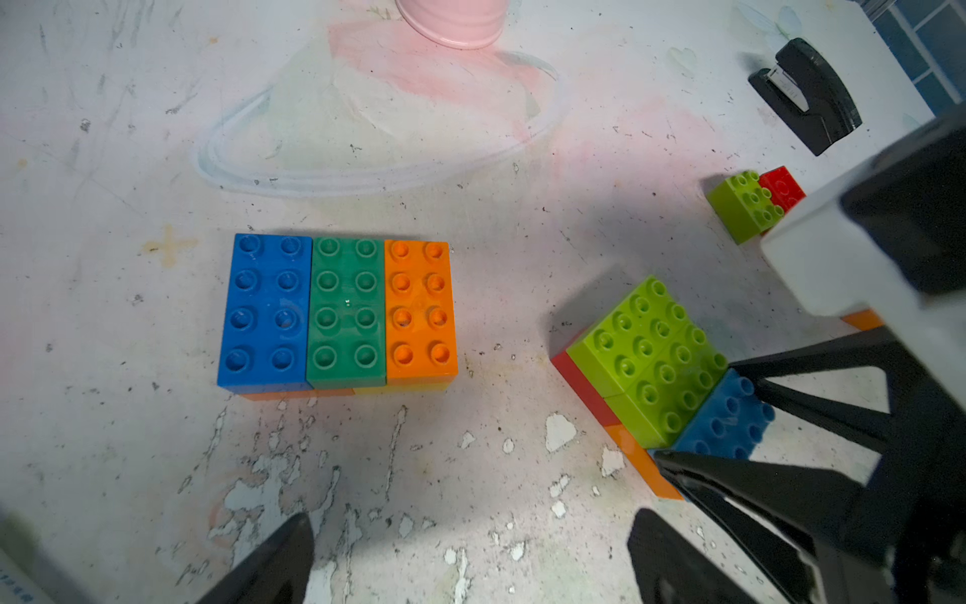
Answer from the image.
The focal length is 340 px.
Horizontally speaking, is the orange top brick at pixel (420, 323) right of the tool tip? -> no
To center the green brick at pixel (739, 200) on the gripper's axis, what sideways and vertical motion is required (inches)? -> To center the green brick at pixel (739, 200) on the tool axis, the gripper moves 8.1 inches to the right and 1.9 inches up.
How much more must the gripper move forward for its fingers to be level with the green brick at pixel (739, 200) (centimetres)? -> 21.1 centimetres from the fingertips.
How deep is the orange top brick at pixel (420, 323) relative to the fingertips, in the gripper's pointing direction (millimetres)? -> 77 millimetres or so.
